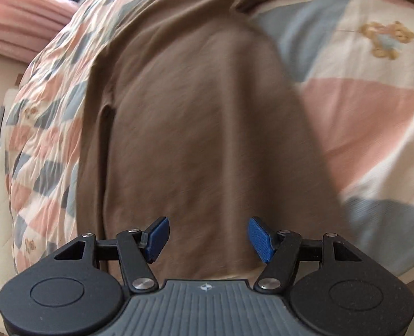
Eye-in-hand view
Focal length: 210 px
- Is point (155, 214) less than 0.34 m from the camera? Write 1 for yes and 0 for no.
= 1
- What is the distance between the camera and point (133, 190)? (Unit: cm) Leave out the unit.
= 28
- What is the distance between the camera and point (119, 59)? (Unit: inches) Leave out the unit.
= 15
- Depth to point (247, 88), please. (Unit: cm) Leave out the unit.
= 20
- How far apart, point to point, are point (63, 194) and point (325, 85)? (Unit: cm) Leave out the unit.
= 58
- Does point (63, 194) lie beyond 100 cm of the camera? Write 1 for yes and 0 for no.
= 0
